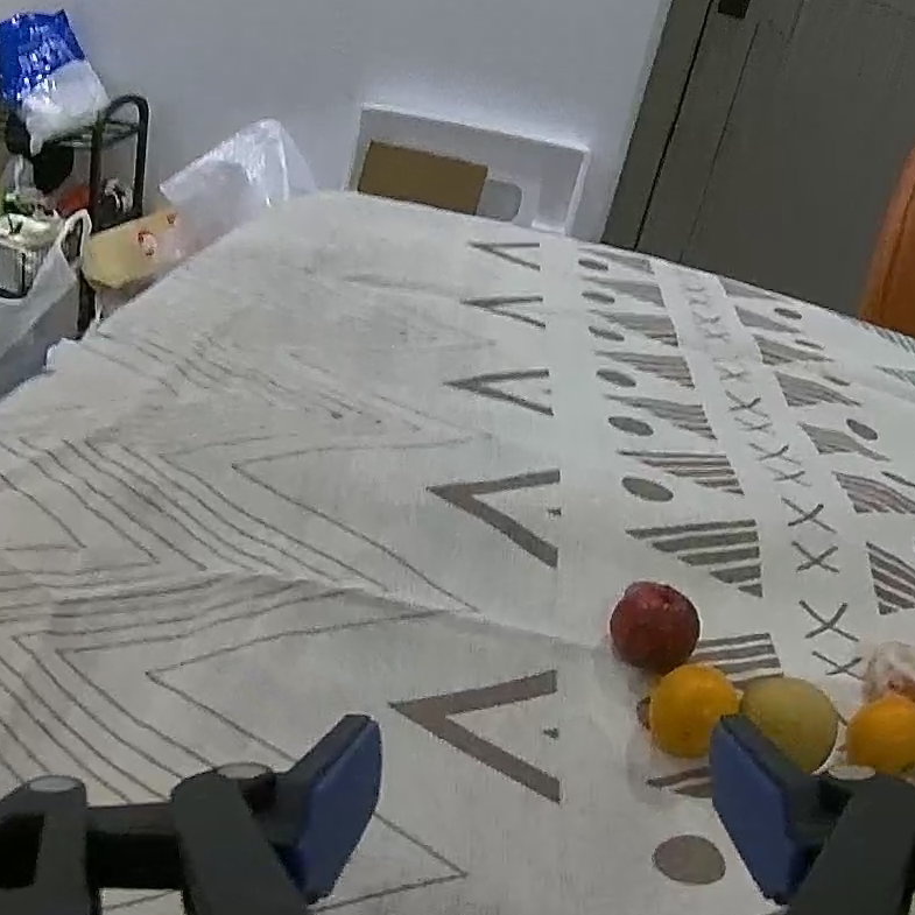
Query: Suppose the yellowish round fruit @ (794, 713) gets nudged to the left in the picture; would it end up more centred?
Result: yes
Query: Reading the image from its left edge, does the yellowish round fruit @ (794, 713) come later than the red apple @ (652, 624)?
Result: yes
